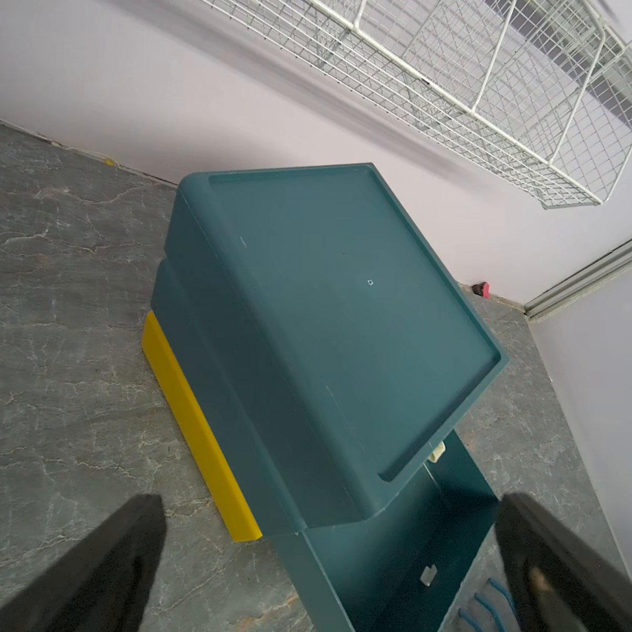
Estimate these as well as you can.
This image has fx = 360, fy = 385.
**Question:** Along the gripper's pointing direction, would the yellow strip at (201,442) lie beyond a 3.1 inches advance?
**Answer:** yes

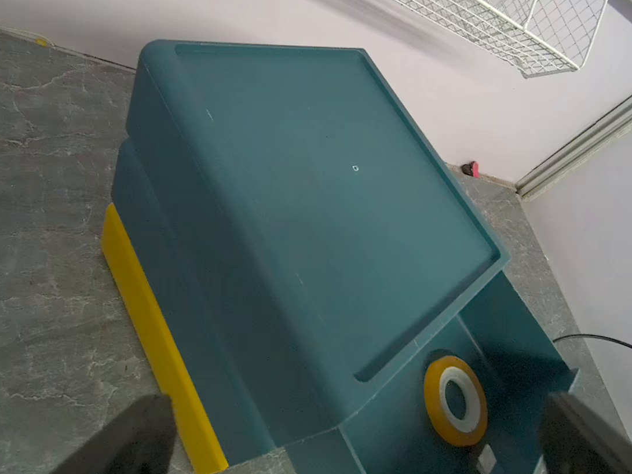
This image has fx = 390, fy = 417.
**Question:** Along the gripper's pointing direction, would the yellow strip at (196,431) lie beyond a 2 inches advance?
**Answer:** yes

